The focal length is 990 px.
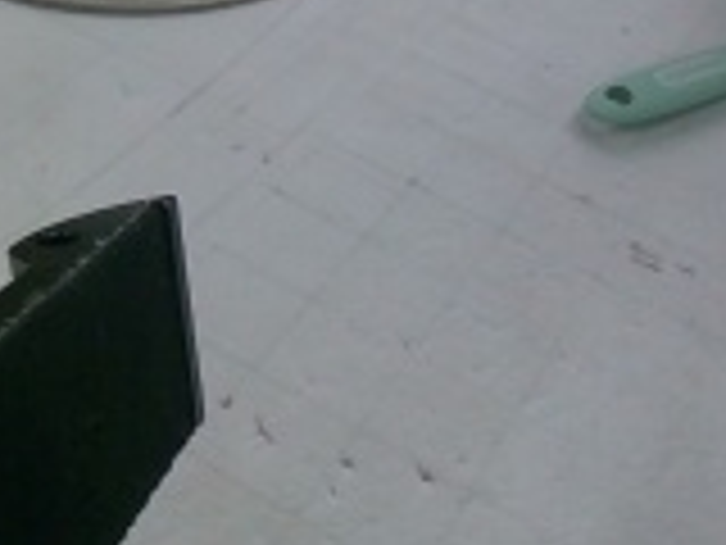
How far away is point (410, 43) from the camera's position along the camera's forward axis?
0.862ft

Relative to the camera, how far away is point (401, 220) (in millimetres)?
225

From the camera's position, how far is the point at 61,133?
23.5cm

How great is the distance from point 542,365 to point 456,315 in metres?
0.021

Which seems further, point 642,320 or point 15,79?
point 15,79

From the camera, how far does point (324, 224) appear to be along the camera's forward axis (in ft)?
0.732

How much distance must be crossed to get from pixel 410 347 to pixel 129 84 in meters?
0.098

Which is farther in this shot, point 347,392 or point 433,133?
point 433,133

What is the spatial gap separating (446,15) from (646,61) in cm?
5.8

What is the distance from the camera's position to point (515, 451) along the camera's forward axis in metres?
0.191

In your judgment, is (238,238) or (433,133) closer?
(238,238)

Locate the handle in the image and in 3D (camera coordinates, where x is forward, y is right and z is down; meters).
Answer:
(723,70), at (0.254, 0.098, -0.055)

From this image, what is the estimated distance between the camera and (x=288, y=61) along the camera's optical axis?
255 millimetres

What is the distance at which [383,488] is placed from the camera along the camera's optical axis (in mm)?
185

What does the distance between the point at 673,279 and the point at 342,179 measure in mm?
80

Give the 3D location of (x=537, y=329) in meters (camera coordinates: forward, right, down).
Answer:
(0.209, 0.037, 0.012)

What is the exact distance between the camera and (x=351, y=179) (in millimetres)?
232

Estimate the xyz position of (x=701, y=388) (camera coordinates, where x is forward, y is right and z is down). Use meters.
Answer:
(0.201, 0.071, 0.025)
